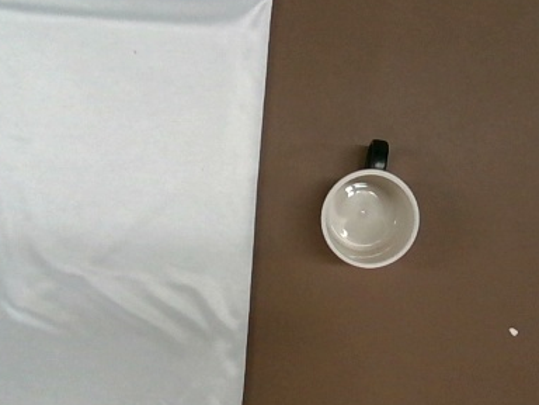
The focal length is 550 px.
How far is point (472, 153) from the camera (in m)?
0.596
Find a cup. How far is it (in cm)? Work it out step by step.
Location: (369, 211)
Edge pixels: (338, 255), (402, 181)
Size in pixels = sqrt((402 - 338)^2 + (255 - 181)^2) = 98 px
Physical size ≈ 10.4 cm
Depth = focal length * physical size / size in pixels = 550 * 10.4 / 98 = 58.4 cm
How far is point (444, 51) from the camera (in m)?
0.587
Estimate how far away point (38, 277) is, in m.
0.631
